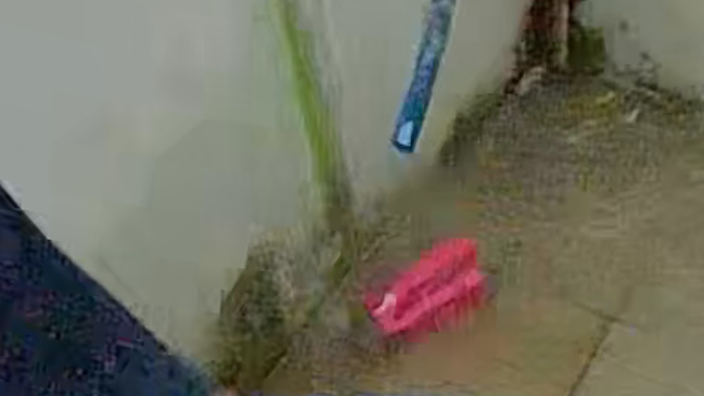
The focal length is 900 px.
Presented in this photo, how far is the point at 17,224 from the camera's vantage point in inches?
10.67

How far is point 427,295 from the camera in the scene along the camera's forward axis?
3.055ft

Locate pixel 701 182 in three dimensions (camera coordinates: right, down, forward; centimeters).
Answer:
(41.3, -1.9, 103.9)

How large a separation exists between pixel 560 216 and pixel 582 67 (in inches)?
8.47

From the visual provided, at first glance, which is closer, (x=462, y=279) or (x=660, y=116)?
(x=462, y=279)

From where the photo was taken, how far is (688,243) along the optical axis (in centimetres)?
98.6

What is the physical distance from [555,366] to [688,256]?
207 mm

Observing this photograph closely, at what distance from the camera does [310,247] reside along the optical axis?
3.096 feet

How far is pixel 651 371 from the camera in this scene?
0.880 m

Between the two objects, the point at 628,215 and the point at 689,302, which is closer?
the point at 689,302

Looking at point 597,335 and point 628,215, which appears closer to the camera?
point 597,335

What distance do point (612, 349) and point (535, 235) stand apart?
0.230 m

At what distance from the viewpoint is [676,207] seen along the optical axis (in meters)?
1.024

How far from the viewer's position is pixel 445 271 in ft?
3.056

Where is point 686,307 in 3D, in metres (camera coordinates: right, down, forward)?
(0.354, 0.115, 0.920)

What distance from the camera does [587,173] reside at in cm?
112.5

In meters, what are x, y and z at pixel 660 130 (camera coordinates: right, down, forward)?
(0.382, -0.084, 1.101)

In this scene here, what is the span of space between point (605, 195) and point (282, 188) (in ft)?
1.510

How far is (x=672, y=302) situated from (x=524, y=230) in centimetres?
23.3

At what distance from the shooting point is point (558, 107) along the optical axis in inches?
47.35

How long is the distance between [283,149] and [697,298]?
0.469 m
